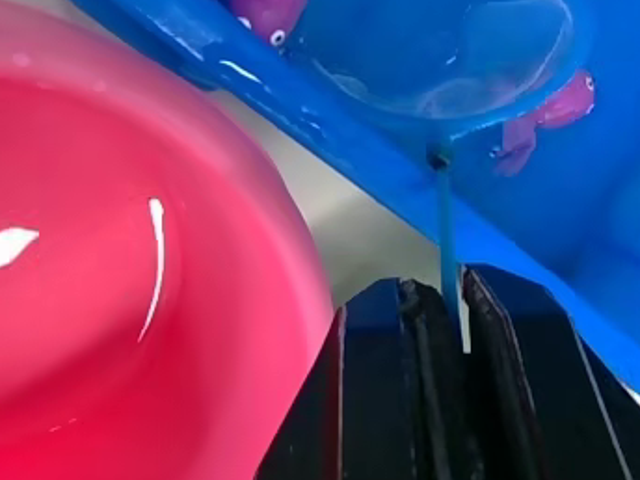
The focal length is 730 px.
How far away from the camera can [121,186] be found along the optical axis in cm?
16.5

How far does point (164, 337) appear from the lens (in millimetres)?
176

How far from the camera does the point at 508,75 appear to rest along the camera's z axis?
0.176 metres

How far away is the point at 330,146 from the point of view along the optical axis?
4.92 inches

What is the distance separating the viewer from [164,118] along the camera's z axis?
0.375 ft

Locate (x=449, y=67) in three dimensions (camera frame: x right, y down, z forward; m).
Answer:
(0.033, -0.043, 0.181)

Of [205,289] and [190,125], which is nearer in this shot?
[190,125]

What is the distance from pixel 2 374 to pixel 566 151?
0.156m

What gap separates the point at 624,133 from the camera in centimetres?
21.2

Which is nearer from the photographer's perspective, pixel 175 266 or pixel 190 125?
pixel 190 125

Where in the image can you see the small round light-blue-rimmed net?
[443,26]

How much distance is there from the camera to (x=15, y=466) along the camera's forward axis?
16.8cm

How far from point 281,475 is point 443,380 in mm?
18

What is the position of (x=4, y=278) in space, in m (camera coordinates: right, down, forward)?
(-0.066, 0.008, 0.161)

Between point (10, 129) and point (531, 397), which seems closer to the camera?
point (531, 397)

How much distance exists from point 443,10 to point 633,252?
0.092m

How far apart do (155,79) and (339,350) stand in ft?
0.201

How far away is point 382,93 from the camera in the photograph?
6.95 inches
